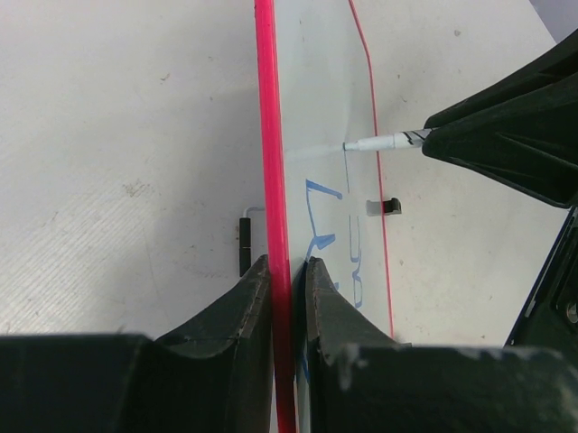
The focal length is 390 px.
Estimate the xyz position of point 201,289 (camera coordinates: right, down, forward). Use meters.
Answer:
(-0.075, 0.063, 0.341)

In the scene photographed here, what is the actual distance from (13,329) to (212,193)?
179 mm

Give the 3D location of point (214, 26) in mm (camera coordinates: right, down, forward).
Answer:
(-70, -180, 374)

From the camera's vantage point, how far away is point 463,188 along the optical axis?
0.483m

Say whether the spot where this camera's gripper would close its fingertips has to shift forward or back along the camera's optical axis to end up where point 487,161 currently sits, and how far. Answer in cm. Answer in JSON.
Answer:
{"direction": "forward", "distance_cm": 5.3}

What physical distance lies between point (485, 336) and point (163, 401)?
1.690 feet

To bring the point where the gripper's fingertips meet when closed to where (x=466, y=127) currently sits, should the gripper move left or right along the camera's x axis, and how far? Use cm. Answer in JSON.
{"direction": "right", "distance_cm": 8.9}

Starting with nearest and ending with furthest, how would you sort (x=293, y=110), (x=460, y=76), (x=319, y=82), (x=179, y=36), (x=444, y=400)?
(x=444, y=400)
(x=293, y=110)
(x=319, y=82)
(x=179, y=36)
(x=460, y=76)

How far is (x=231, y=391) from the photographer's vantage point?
6.4 cm

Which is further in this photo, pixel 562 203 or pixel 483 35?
pixel 483 35

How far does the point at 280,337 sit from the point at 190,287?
238 mm

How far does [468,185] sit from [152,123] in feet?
1.237

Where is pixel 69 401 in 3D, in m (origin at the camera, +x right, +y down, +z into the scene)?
(-0.017, 0.015, 0.031)

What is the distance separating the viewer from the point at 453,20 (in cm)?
51.1

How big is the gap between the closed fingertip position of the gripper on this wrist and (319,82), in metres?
0.095

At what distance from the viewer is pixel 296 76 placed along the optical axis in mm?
155

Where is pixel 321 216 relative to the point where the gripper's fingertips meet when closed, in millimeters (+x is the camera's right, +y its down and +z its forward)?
(14, -19, 23)

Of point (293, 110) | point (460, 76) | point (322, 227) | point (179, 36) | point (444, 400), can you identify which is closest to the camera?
point (444, 400)

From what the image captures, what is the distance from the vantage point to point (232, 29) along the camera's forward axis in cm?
38.1

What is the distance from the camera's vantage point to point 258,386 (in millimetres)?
94

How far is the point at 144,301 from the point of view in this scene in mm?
322

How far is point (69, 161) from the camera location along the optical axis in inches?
12.27

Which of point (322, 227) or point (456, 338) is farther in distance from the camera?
point (456, 338)

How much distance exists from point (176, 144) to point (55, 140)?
9.1 centimetres

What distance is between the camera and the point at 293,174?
0.140 meters

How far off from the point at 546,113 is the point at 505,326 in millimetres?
401

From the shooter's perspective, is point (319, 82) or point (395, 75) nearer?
point (319, 82)
